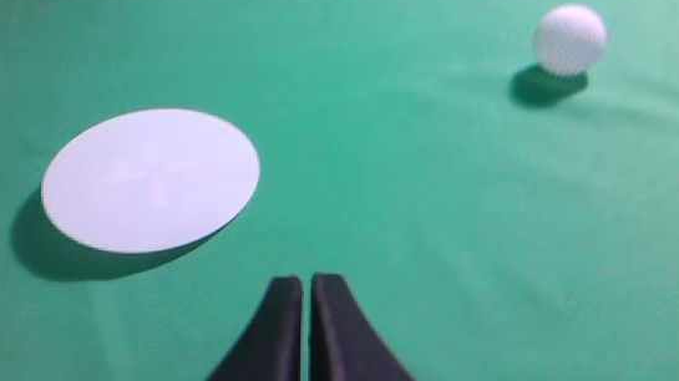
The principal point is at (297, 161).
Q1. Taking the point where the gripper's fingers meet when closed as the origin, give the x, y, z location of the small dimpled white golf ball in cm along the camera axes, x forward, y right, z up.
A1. [23.7, 15.5, 10.2]

